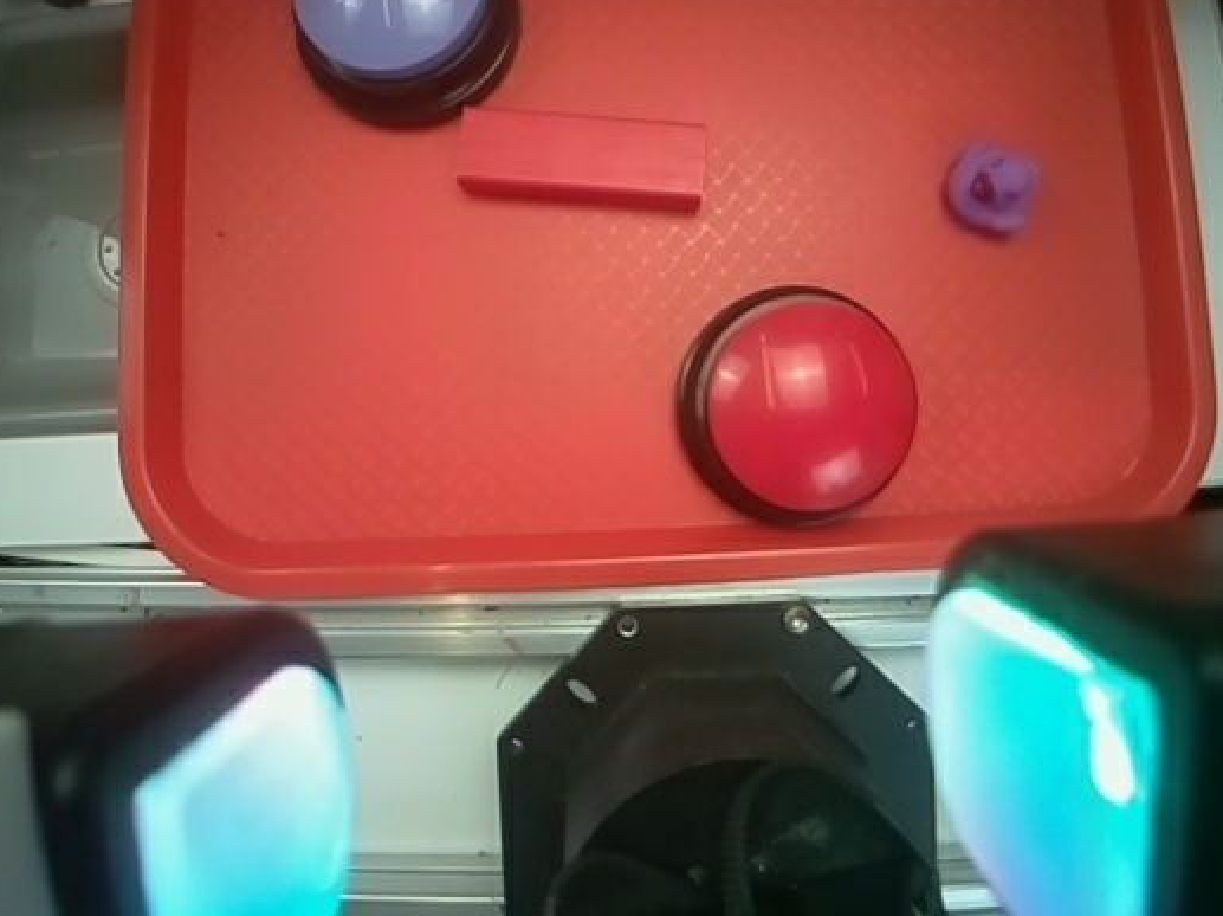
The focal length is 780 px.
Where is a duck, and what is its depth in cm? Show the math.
Position in the image: (992, 190)
Edge pixels: (948, 175), (1031, 202)
Span in pixels = √((1031 − 948)² + (202 − 175)²) = 87 px
True span ≈ 3.4 cm
Distance = focal length × true span ÷ span in pixels = 780 × 3.4 ÷ 87 = 30.5 cm
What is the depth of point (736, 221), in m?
0.300
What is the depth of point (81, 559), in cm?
29.4
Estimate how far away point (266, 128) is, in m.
0.297
